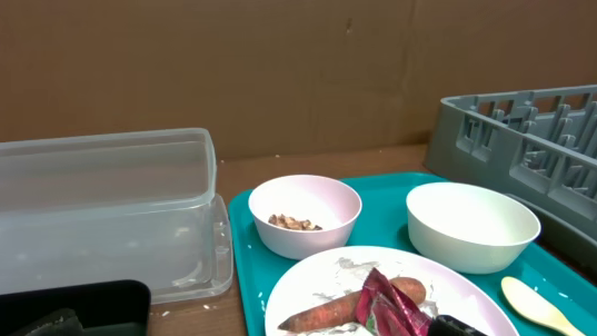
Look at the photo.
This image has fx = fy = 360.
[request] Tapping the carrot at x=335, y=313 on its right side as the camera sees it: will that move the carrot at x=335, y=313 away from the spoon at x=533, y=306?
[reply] yes
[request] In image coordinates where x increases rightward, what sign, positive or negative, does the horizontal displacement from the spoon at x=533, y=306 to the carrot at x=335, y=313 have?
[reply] negative
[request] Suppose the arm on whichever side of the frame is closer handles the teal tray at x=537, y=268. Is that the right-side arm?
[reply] yes
